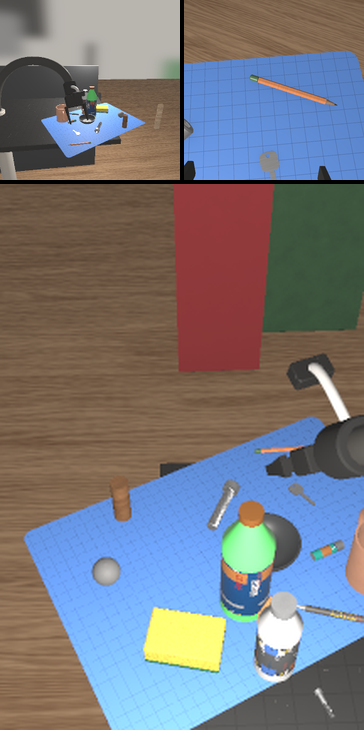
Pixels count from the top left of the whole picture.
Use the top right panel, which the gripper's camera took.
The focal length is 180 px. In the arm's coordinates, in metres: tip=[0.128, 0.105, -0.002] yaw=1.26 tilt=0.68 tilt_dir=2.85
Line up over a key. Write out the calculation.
Key: pixel (269, 163)
Spot straight below the gripper: (262, 161)
Gap right in the image ~ 0.008 m
Gap up in the image ~ -0.003 m
Image right, in the arm's axes = (cos(yaw), sin(yaw)) = (cos(1.26), sin(1.26)) = (0.306, 0.952)
Image up, in the arm's axes = (-sin(yaw), cos(yaw)) = (-0.952, 0.306)
Move = gap right * image right + gap up * image up = 0.008 * (0.306, 0.952) + (-0.003) * (-0.952, 0.306) = (0.005, 0.007) m
Goal = tip + move = (0.128, 0.105) + (0.005, 0.007) = (0.133, 0.112) m
Length of the move = sqrt(0.005**2 + 0.007**2) = 0.009 m
Lined up before moving (within 0.02 m)? 0.009 < 0.02, so yes
